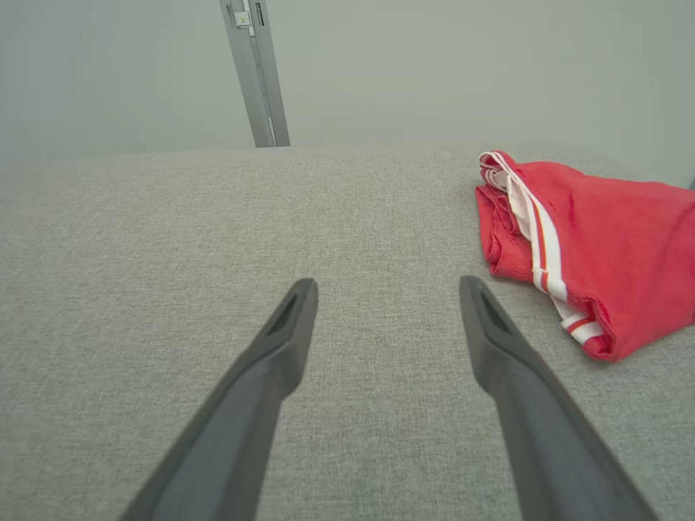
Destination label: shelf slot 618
> How much farther off is point (x=180, y=265) than the folded garment at (x=630, y=254)?
about 5.8 centimetres
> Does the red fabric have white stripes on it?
Yes, the red fabric has white stripes on it.
> Which of point (x=497, y=240) and point (x=334, y=27) is at the front, depth-wise?
point (x=497, y=240)
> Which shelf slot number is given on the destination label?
The destination label gives shelf slot 618.
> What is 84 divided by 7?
84 divided by 7 is 12.
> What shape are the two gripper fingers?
Long and tapered
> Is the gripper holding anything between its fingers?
No, there is nothing held between the gripper's fingers.
